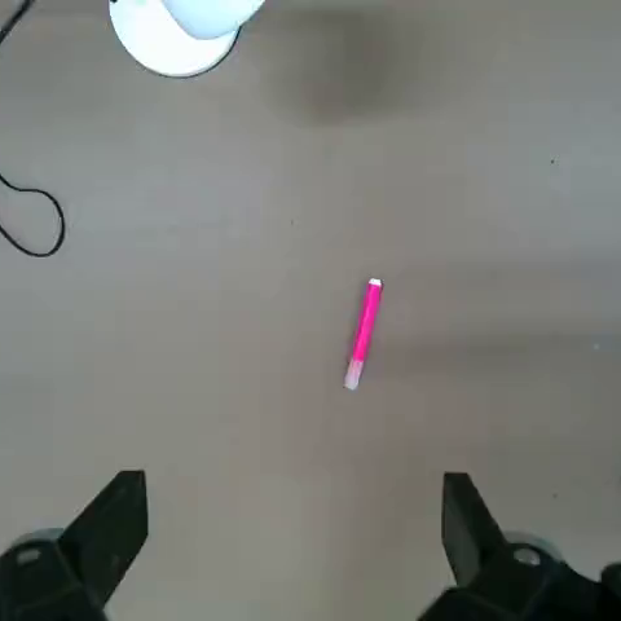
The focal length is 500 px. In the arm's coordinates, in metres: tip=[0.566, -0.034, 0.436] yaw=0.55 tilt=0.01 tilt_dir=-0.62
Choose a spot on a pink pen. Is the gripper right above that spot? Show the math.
Pink pen: pixel (375, 285)
Going straight down, the gripper lands at: (321, 309)
Gap right in the image ≈ 0.062 m
Gap up in the image ≈ 0.029 m
Image right, in the arm's axes = (cos(yaw), sin(yaw)) = (cos(0.55), sin(0.55)) = (0.853, 0.523)
Image up, in the arm's axes = (-sin(yaw), cos(yaw)) = (-0.523, 0.853)
Move = gap right × image right + gap up × image up = 0.062 × (0.853, 0.523) + 0.029 × (-0.523, 0.853) = (0.038, 0.057) m
New position = tip + move = (0.566, -0.034) + (0.038, 0.057) = (0.604, 0.023) m
Distance to move = √(0.038² + 0.057²) = 0.069 m
Lined up (within 0.02 m)? 0.069 ≥ 0.02, so no
